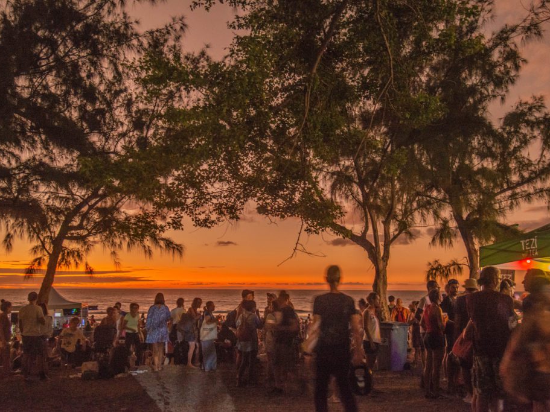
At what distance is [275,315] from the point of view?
942 cm

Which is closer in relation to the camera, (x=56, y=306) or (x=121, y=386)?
(x=121, y=386)

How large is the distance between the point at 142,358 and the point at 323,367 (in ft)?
32.4

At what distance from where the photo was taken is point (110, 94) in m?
14.2

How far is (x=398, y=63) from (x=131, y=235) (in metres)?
8.67

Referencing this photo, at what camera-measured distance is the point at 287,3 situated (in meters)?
9.14

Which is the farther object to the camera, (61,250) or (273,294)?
(61,250)

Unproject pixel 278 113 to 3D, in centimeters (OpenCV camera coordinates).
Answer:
(5, -159, 1013)

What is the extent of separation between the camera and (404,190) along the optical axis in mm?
18393

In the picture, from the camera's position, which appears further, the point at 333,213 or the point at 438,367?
the point at 333,213

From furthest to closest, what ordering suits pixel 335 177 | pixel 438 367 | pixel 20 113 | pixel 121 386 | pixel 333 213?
pixel 335 177 → pixel 333 213 → pixel 20 113 → pixel 121 386 → pixel 438 367

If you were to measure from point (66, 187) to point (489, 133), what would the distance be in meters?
12.0

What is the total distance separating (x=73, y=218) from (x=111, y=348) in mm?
4944

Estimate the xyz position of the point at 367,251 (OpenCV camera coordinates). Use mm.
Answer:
(2819, 1372, 17830)

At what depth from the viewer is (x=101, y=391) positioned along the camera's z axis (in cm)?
954

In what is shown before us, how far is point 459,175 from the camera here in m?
18.7

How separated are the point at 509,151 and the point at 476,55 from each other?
335 centimetres

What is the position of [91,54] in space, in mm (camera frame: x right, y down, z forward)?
(-4260, -3517, 13646)

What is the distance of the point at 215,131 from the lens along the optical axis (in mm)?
10539

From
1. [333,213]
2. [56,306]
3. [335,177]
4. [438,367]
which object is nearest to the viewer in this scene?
[438,367]

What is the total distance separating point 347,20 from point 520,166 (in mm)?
11492

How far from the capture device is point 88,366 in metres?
11.2

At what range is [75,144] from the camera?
512 inches
